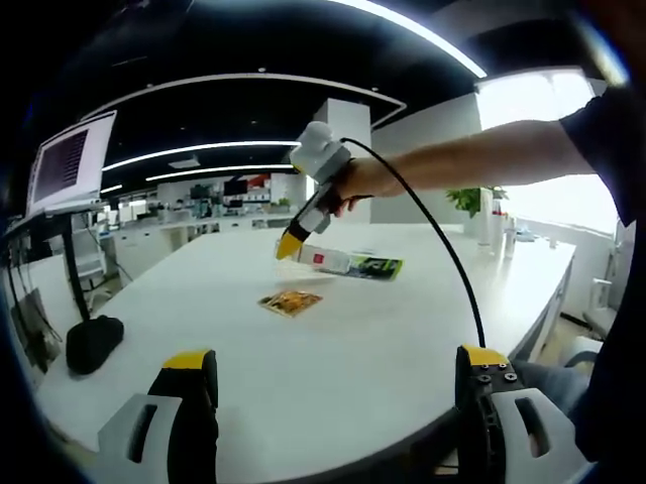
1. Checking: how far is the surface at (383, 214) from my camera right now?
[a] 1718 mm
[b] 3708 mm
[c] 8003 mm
b
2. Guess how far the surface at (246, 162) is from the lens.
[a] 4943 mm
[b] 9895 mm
a
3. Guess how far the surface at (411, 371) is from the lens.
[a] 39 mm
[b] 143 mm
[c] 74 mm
b
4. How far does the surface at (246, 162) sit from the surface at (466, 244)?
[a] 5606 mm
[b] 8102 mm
a
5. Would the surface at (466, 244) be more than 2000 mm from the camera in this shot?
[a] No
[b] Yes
a
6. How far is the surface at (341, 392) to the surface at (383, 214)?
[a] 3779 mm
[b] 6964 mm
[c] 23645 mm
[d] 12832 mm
a
